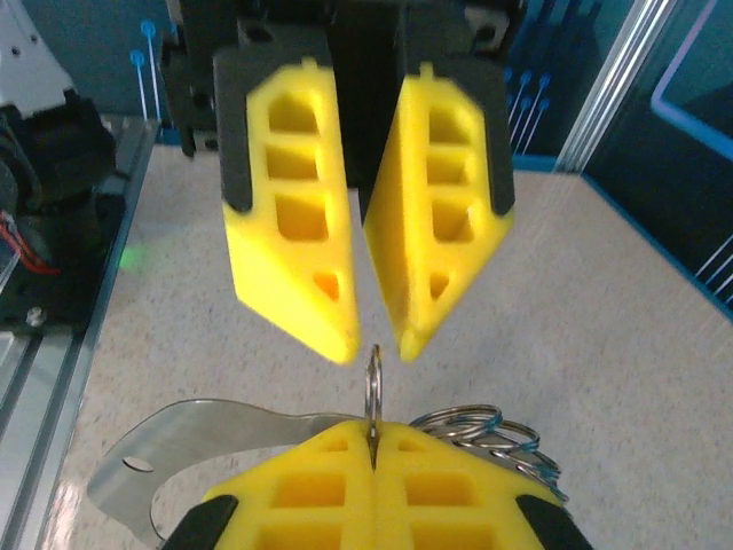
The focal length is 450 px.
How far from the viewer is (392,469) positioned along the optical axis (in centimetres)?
7.0

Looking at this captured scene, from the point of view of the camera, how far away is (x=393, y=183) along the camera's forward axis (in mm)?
111

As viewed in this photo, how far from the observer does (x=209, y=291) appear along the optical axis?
432 mm

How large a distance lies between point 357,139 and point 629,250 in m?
0.629

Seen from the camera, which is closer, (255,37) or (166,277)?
(255,37)

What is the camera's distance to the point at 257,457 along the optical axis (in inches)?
12.69

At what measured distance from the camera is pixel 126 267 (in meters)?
0.435

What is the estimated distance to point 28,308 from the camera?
366 mm

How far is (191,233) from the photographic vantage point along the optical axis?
0.492 metres

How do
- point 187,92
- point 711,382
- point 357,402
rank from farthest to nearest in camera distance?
1. point 711,382
2. point 357,402
3. point 187,92

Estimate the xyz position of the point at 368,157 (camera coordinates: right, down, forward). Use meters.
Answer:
(0.000, -0.039, 0.143)

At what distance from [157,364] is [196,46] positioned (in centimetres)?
30.9

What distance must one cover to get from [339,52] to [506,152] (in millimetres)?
51

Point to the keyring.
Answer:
(372, 384)

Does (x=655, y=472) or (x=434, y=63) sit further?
(x=655, y=472)

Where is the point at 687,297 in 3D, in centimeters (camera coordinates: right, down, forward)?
(41.8, 2.3, 58.0)

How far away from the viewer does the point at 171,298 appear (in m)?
0.416

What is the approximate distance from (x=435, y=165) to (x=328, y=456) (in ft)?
0.219
